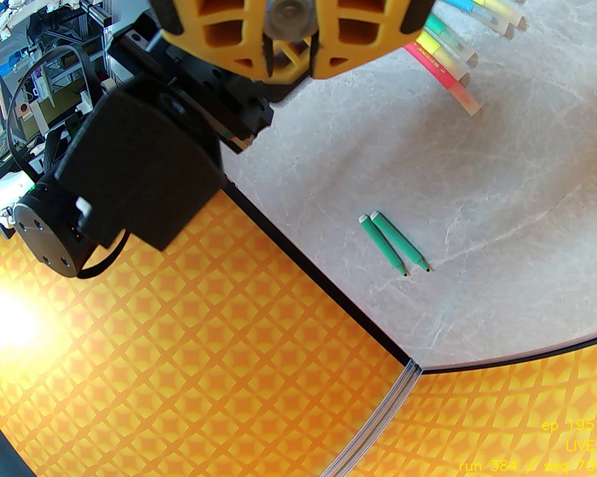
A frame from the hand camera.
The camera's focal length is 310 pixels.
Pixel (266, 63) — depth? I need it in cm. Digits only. 7.7
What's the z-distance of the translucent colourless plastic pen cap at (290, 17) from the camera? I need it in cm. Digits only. 6.9
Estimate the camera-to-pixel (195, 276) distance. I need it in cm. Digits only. 65.6
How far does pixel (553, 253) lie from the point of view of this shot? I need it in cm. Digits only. 27.1
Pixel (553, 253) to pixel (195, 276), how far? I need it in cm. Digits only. 66.0
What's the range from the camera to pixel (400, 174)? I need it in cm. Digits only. 37.7
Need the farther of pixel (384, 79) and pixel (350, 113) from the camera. pixel (350, 113)
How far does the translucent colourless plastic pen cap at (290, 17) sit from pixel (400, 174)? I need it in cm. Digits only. 33.4
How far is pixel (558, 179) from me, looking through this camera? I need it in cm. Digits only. 22.7
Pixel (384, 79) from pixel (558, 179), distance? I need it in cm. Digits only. 21.9
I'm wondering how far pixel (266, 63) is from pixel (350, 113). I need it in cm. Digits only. 31.4
